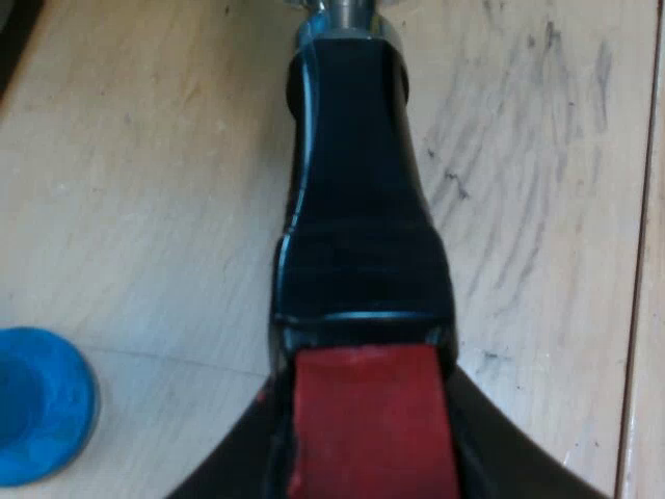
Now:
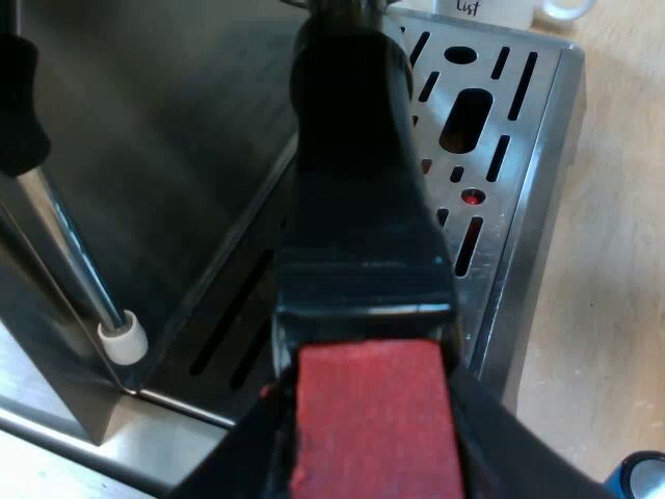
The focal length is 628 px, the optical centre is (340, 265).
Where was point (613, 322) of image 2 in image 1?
[131, 109]
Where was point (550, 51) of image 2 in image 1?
out of view
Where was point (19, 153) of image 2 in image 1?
out of view
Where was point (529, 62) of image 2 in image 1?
out of view
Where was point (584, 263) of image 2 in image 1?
[117, 30]
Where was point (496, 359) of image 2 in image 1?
out of view
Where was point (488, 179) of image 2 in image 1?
out of view
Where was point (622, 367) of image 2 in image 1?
[125, 167]
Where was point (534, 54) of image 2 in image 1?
out of view
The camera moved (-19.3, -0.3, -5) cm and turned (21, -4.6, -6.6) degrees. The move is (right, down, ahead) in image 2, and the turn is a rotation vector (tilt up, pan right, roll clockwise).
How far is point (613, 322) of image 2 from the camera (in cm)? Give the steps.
Same point in image 1: (131, 109)
Lens distortion: small
Without the rotation = (131, 109) rotated by (-21, 4.6, 6.6) degrees = (196, 324)
Parallax in x = 196 - 613 = -417 px
Pixels from centre = 196 - 340 = -144 px
Depth = (focal length * move right - pixels from centre * move ahead) / parallax = (628 * (-19.3) - (-144) * (-5)) / (-417) = (-12120.4 - 720) / (-417) = -12840.4 / (-417) = 30.8 cm
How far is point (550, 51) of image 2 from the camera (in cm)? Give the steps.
Same point in image 1: out of view, so can't triangulate
Depth by eye ~ 36.0 cm
